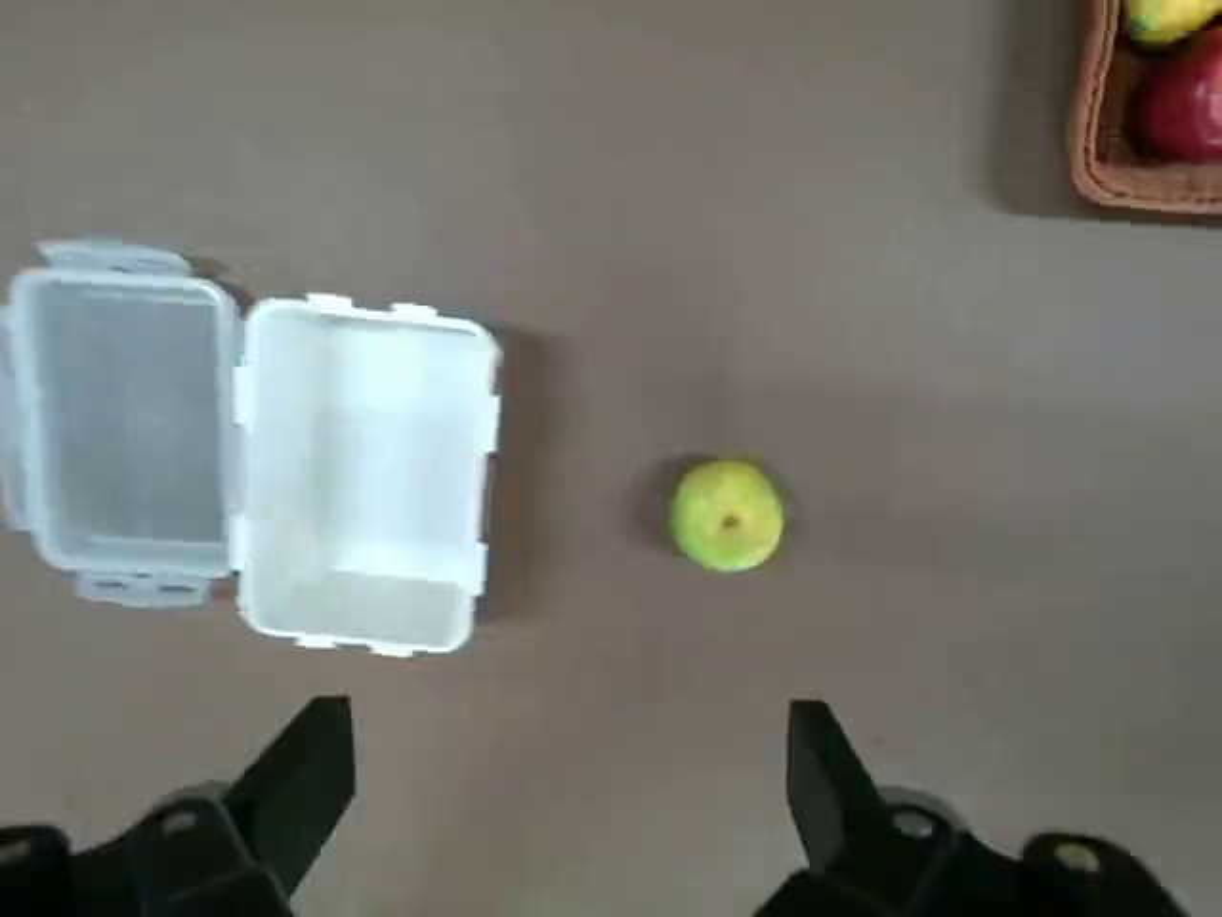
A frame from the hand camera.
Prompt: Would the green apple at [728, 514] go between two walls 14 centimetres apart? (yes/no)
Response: Yes

